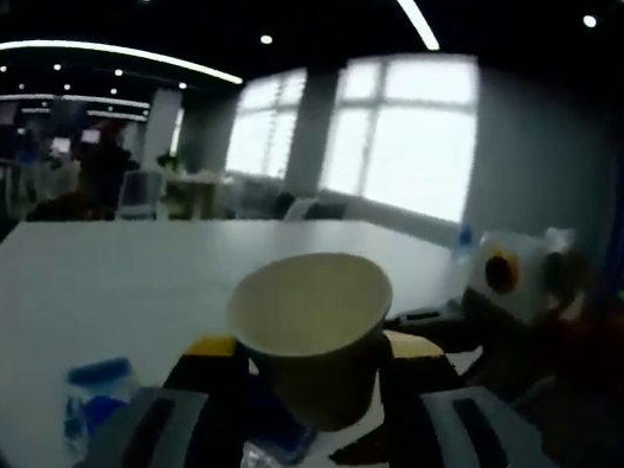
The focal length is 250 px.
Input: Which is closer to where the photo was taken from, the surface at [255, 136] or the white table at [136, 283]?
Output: The white table at [136, 283].
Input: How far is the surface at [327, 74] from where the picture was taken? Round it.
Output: 2.8 metres.
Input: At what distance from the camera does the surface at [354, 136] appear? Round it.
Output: 2.7 metres.
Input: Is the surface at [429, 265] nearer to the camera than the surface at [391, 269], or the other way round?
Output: The surface at [391, 269].
